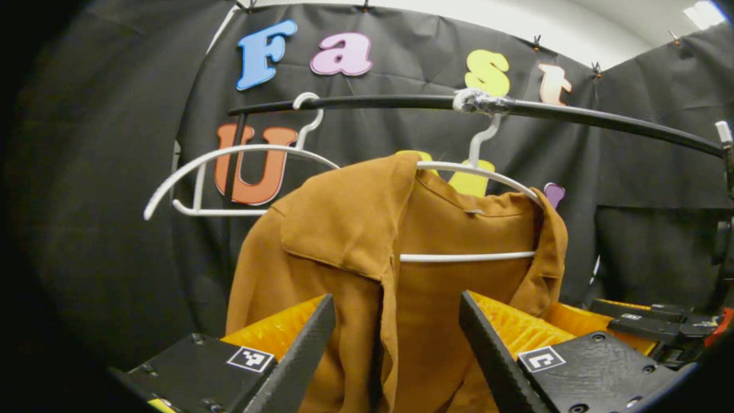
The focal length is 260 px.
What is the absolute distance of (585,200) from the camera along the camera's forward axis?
2.142 feet

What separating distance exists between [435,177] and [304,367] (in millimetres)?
184

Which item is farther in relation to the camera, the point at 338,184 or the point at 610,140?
the point at 610,140

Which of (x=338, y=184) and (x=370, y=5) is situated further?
(x=370, y=5)

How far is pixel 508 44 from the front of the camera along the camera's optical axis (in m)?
0.641

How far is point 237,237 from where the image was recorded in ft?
2.261

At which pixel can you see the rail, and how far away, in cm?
(593, 119), 13.9 cm

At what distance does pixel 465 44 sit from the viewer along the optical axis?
652mm

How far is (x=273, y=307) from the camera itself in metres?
0.166

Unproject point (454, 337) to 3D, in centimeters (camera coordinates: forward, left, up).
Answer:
(22.0, -8.4, -15.8)

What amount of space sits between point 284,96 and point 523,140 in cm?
78.0

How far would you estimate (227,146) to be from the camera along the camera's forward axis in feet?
2.174

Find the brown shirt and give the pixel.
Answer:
(402, 277)

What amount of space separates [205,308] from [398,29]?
1.345 meters

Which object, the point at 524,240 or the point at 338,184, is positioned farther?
the point at 524,240

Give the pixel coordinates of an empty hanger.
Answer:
(258,148)

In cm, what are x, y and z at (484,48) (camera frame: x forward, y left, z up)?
(65.0, -39.5, 62.6)

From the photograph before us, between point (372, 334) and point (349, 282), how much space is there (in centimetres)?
5.0

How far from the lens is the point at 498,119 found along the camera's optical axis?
7.47 inches

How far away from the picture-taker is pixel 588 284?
2.079 ft
